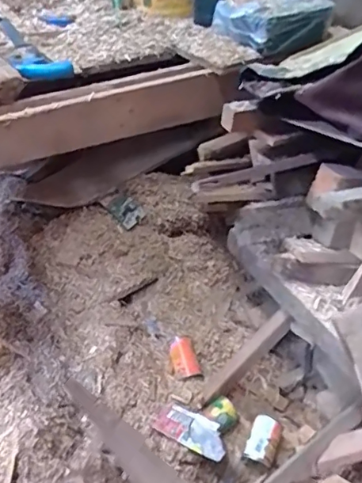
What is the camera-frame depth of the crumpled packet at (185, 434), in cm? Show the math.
Opposite edges: (153, 417), (225, 454)
Actual span across the line of sight ≈ 14.4 cm
Span in the image = √((225 − 153)² + (454 − 417)²) = 81 px
Focal length ≈ 520 px
Depth = focal length × actual span / span in the image = 520 × 14.4 / 81 = 92.4 cm
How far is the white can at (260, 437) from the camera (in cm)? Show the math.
Opposite edges: (272, 417), (256, 462)
Actual span across the line of sight ≈ 8.4 cm
Span in the image = √((272 − 256)² + (462 − 417)²) = 48 px
Depth = focal length × actual span / span in the image = 520 × 8.4 / 48 = 91.0 cm
